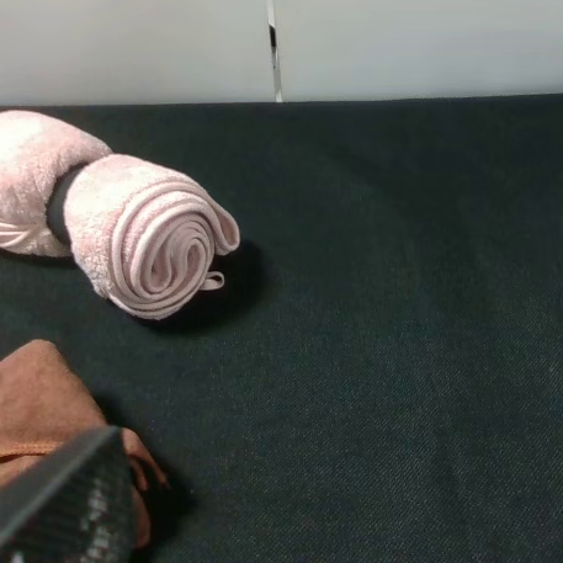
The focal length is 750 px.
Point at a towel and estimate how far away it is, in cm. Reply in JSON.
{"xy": [147, 230], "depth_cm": 44.0}
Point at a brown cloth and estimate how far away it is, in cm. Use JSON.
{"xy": [48, 408], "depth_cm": 37.4}
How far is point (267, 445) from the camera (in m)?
0.43
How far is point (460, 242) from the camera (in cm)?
54.7
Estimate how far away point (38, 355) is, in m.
0.40
